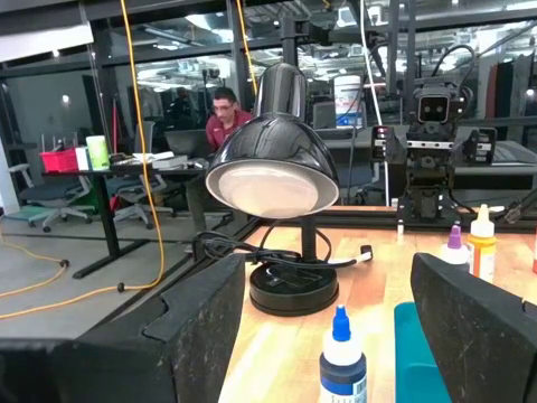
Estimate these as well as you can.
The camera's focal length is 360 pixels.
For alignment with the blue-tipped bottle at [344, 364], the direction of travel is right.
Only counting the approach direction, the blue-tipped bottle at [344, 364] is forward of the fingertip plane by 105 mm.
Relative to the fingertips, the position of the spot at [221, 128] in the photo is higher.
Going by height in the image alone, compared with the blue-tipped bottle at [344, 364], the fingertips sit higher.
